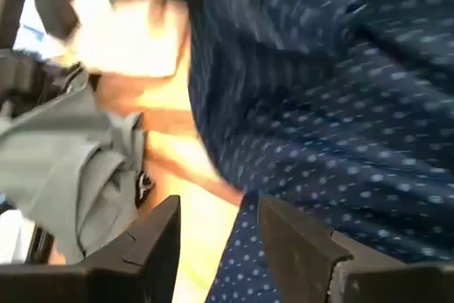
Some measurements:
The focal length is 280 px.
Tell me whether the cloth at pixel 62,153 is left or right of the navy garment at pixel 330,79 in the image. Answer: Left.
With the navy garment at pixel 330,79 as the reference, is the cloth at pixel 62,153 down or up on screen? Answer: Down.
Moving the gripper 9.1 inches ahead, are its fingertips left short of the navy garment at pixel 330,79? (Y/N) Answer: N.
